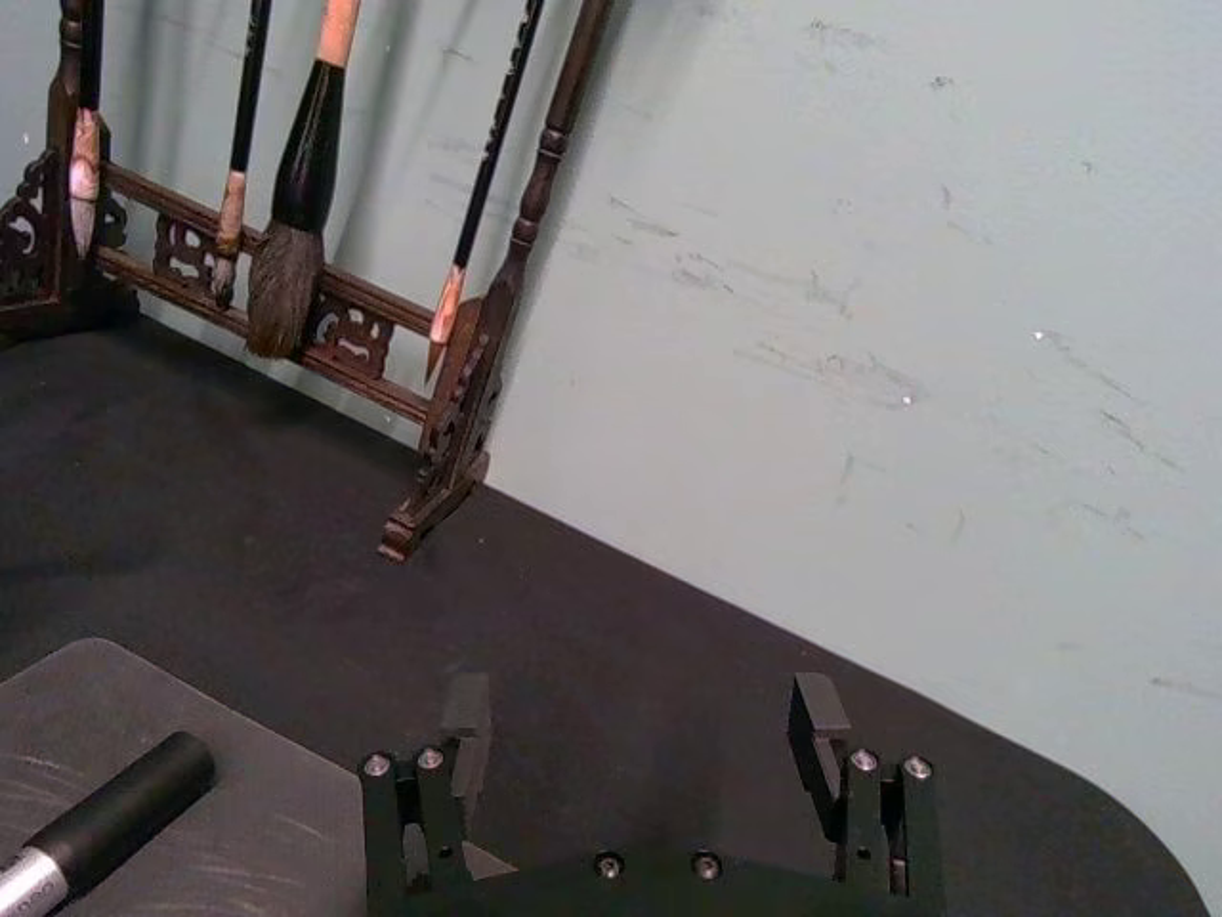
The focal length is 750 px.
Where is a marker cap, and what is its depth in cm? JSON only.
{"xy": [115, 812], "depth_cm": 20.6}
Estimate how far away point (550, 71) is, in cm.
36.4
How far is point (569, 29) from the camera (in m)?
0.35
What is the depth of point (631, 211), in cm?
37.3
